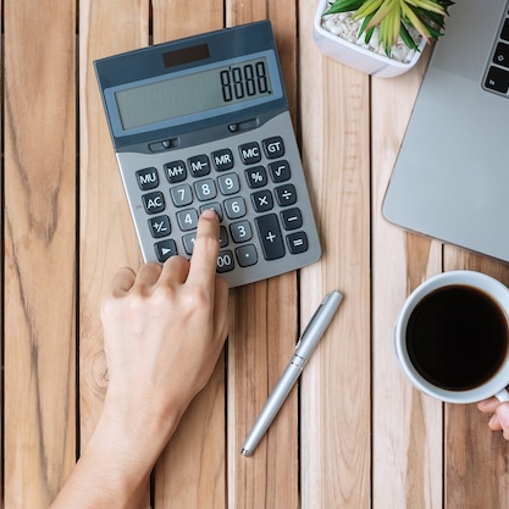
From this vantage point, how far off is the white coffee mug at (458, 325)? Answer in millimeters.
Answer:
820 mm
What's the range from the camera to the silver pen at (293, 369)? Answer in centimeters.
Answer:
82.2 cm
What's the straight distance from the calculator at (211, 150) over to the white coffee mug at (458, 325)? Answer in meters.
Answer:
0.211 m
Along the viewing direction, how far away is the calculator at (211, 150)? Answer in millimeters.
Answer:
823 mm
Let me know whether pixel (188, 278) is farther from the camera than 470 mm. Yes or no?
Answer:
yes
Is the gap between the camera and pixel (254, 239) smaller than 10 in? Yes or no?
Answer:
no
